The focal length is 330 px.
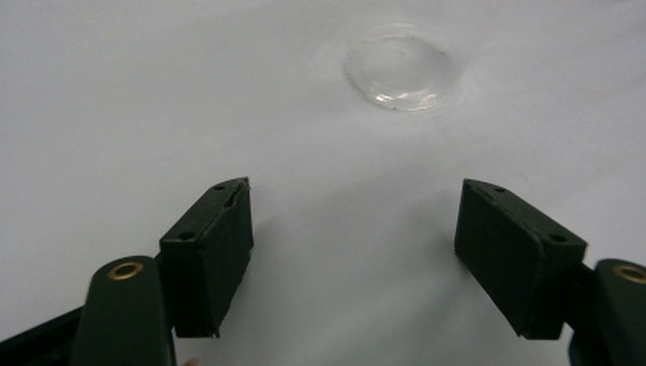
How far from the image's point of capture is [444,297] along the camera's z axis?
0.100 meters

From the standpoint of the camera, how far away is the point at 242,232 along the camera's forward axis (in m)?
0.085

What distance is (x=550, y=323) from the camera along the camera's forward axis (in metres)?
0.065

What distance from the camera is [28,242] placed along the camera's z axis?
0.355 feet

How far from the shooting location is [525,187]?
0.391 ft

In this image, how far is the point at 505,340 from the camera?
0.094m

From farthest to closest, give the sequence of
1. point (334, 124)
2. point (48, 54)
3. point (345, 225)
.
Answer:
point (48, 54) → point (334, 124) → point (345, 225)

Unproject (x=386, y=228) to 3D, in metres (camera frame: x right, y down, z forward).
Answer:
(0.021, 0.015, 0.111)

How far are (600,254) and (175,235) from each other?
0.127m

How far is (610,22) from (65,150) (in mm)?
256

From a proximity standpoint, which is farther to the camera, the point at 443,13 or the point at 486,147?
the point at 443,13

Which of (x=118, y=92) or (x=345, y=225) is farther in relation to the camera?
(x=118, y=92)

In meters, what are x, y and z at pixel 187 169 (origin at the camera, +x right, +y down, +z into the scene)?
(-0.050, -0.005, 0.123)

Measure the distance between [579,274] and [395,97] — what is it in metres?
0.098

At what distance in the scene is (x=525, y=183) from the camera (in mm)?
120

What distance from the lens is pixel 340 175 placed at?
0.399 ft

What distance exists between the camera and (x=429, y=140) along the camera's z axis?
5.10 inches

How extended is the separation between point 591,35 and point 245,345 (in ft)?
0.671

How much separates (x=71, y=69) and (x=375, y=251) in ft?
0.510

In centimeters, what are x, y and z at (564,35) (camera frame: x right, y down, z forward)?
(11.8, -7.2, 16.1)

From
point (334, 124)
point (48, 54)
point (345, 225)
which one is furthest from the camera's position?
point (48, 54)

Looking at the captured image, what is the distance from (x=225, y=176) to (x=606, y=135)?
149 millimetres

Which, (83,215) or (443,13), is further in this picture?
(443,13)
